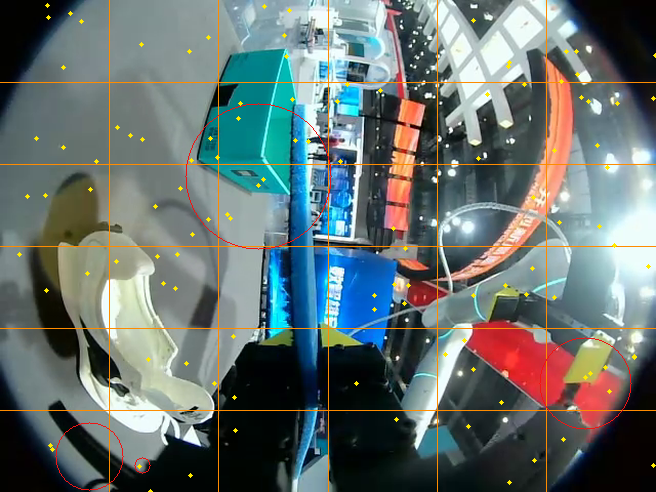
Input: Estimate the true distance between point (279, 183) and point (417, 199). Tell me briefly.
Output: Going straight from point (279, 183) to point (417, 199) covers 6.99 meters.
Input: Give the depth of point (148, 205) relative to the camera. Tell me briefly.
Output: The camera is separated from point (148, 205) by 0.25 meters.
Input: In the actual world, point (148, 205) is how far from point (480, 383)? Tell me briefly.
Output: The direct distance between point (148, 205) and point (480, 383) works out to 5.97 meters.
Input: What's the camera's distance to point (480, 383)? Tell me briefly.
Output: The camera sees point (480, 383) at a depth of 3.24 meters.
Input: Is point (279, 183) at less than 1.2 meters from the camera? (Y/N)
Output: Y
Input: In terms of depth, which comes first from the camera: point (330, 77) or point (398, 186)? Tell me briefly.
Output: Of point (330, 77) and point (398, 186), the one in front from the camera's view is point (330, 77).
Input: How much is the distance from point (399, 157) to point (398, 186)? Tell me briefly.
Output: The vector from point (399, 157) to point (398, 186) has a length of 0.99 meters.
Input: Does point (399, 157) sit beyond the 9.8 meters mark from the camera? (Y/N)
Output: N
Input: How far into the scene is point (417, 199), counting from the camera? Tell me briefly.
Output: The z-distance from the camera to point (417, 199) is 6.57 meters.
